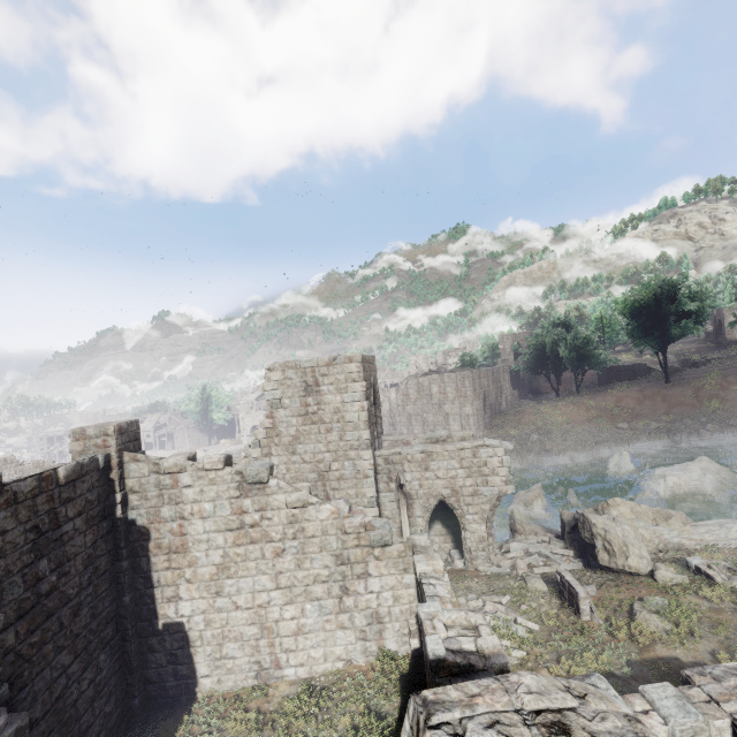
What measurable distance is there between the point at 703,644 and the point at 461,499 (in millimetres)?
8355

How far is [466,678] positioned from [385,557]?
5.37 meters

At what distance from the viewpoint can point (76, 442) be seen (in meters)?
10.9

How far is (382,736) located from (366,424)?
9536 mm

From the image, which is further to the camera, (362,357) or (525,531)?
(525,531)

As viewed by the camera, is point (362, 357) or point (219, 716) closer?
point (219, 716)

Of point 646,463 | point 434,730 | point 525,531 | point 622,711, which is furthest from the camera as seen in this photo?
point 646,463

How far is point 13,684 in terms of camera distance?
755cm

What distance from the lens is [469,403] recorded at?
136 ft

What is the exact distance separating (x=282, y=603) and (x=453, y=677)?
666 centimetres

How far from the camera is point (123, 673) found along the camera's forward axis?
1070 centimetres

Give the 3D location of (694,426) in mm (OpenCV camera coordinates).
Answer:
(31368, 5588, 35406)

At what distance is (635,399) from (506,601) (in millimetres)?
37999

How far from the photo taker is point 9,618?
7633 mm

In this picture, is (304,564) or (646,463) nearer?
(304,564)

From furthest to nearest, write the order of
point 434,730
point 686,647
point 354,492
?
point 354,492 > point 686,647 > point 434,730

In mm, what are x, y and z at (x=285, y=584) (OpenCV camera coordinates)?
(-2533, 6551, 11180)

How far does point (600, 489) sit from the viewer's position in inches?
1120

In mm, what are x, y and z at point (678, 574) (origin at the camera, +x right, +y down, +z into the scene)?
(10666, 7064, 12664)

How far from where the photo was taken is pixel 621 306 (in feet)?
136

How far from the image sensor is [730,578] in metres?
11.8

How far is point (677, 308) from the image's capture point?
3822 cm

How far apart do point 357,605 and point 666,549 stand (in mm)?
13400
